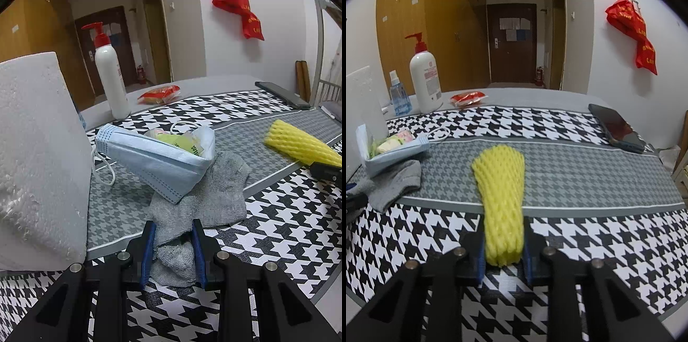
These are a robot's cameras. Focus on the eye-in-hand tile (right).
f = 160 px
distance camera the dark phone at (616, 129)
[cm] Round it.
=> 25 centimeters.
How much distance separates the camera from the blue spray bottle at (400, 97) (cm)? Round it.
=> 30 centimeters.
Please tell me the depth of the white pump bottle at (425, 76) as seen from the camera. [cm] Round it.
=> 26 centimeters.
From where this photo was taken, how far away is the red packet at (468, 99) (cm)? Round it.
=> 30 centimeters.
